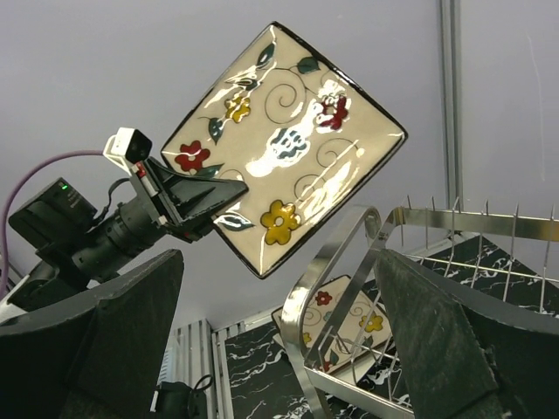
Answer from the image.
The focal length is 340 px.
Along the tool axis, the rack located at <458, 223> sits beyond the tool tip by 7 inches.
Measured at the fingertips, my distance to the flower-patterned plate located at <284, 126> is 10 inches.
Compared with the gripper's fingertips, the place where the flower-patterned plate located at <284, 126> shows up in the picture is higher.
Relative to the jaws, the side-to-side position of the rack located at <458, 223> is 8 inches to the right.
